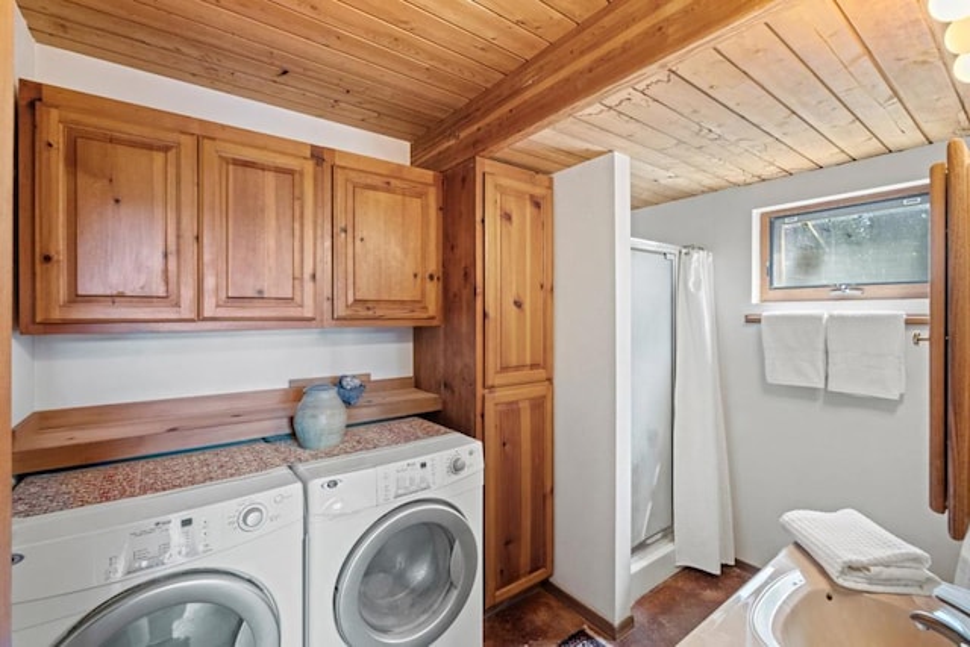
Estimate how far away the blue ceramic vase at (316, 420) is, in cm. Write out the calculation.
Endpoints: (319, 383), (319, 450)
True span ≈ 25.8 cm
Apparent span = 450 - 383 = 67 px
Focal length ≈ 400 px
Depth = focal length · true span / apparent span = 400 · 25.8 / 67 = 154.0 cm
